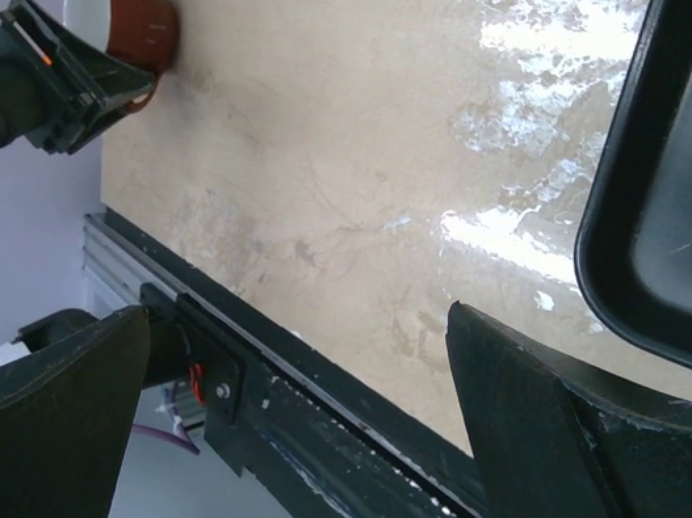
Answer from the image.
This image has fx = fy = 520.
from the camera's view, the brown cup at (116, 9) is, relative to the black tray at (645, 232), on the left.
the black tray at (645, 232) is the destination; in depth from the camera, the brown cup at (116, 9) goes closer
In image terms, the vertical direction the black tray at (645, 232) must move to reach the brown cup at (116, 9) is up.
